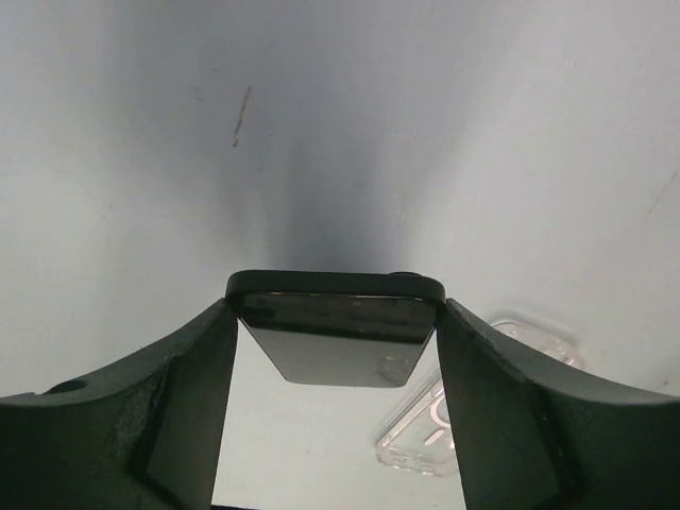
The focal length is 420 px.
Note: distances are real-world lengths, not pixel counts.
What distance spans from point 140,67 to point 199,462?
0.450 ft

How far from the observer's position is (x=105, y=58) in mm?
150

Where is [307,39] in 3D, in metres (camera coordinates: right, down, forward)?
(-0.013, -0.081, 0.153)

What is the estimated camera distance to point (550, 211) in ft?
0.67

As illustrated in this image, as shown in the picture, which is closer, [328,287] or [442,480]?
[328,287]

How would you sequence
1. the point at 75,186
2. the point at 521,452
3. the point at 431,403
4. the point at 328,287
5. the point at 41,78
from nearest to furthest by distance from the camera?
the point at 521,452
the point at 328,287
the point at 41,78
the point at 75,186
the point at 431,403

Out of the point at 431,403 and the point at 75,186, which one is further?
the point at 431,403

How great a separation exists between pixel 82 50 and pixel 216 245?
0.09m

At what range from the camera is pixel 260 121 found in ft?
0.55

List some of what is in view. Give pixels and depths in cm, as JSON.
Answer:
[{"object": "dark phone", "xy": [335, 340], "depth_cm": 15.8}]

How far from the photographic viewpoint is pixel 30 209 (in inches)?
7.07

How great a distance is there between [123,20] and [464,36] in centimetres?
12.4

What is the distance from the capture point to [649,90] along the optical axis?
176 millimetres

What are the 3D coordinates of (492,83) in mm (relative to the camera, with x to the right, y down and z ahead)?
(60, -71, 168)

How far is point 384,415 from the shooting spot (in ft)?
0.95

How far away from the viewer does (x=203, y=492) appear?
0.354ft

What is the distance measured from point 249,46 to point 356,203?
0.08 metres

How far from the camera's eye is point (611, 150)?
189mm
